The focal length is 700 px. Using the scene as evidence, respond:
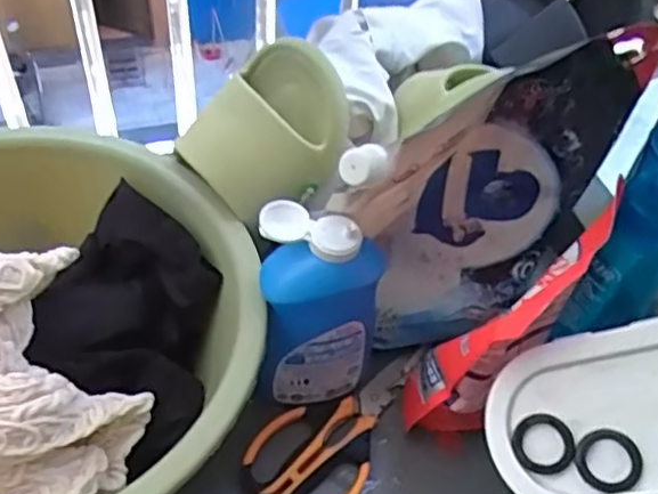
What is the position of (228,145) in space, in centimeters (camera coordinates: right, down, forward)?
(-7.6, -7.7, 52.3)

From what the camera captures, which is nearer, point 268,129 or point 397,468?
point 268,129

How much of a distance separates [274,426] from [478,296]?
0.636ft

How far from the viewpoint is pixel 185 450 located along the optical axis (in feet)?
1.32

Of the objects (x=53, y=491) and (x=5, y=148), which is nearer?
(x=53, y=491)

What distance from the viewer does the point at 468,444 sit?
55.7cm

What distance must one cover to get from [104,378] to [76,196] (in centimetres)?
18.9

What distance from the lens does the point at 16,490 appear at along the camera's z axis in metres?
0.41

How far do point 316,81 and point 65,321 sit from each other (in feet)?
0.83

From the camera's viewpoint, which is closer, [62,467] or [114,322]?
[62,467]

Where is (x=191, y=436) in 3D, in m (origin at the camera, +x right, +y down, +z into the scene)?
(-0.082, 0.112, 0.411)

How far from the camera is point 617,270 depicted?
1.643 ft

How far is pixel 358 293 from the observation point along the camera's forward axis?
1.535 feet

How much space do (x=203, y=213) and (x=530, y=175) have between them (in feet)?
0.80

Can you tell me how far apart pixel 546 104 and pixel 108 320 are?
0.35 metres

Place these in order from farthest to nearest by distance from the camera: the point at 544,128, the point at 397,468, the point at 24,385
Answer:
the point at 397,468
the point at 544,128
the point at 24,385

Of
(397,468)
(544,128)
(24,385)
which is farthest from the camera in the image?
(397,468)

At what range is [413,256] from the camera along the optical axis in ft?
1.83

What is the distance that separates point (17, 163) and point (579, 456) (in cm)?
46.2

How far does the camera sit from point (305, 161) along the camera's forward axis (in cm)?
51.7

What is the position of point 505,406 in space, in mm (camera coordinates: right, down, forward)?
(109, 99, 445)

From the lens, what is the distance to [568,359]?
1.437 ft

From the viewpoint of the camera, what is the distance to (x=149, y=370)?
0.49 m
